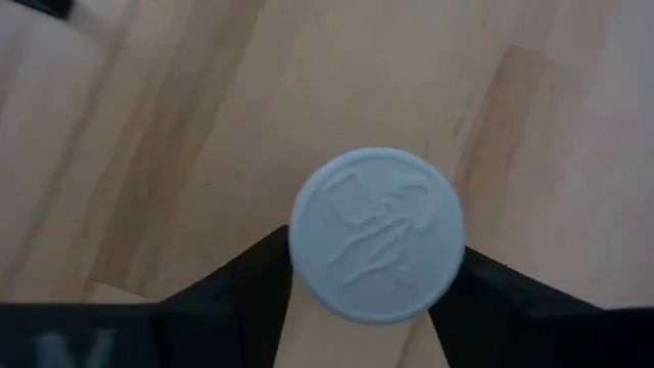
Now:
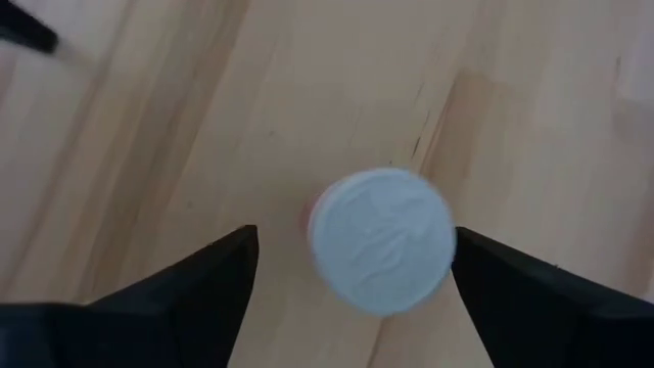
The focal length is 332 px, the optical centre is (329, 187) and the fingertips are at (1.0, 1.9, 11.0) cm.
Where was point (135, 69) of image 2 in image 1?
[154, 34]
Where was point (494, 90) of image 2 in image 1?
[546, 70]
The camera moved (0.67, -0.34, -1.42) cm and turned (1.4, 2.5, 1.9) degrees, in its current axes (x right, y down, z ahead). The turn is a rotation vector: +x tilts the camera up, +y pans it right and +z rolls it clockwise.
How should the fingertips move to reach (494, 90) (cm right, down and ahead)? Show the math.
Match in image 1: (546, 70)
Lens distortion: small
With the camera's turn undone = (546, 70) rotated by (-1.4, -2.5, -1.9) degrees = (521, 75)
Parallax in x = 521 - 494 = 27 px
Pixels from centre = 521 - 329 = 192 px
Depth = (focal length * move right - pixels from centre * move ahead) / parallax = (332 * 0.67 - 192 * (-1.42)) / 27 = (222.44 - (-272.64)) / 27 = 495.08 / 27 = 18.3 cm
Right of the camera = (x - centre x) * depth / focal length = (494 - 329) * 18.3 / 332 = 9.1 cm
Down from the camera = (y - centre y) * depth / focal length = (90 - 187) * 18.3 / 332 = -5.3 cm
Offset = (right, down, depth) - fingertips = (9.1, -5.3, 18.3) - (1.0, 1.9, 11.0) = (8.1, -7.2, 7.3) cm
Between the fingers? no
